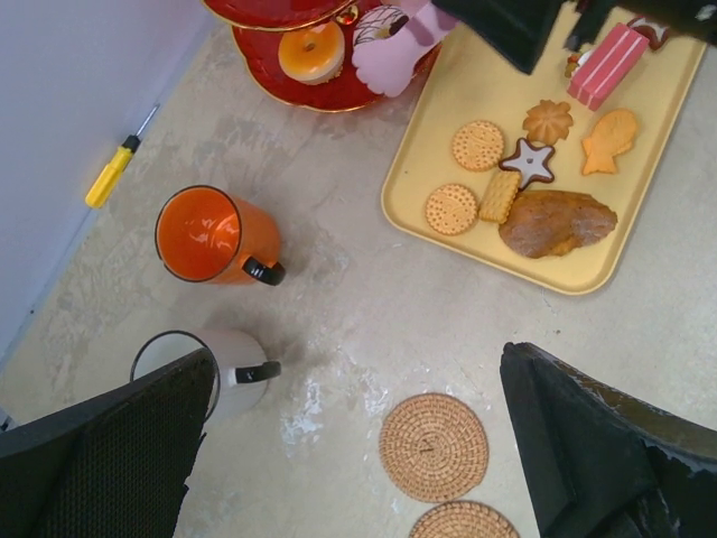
Input: Going straight to the star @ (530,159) from the orange mug @ (216,234), does the wrist move toward the image's left or right side?
Output: Right
Input: Suppose the camera faces due south. Is the star on the west or east side of the white mug @ (245,369)?
Output: West
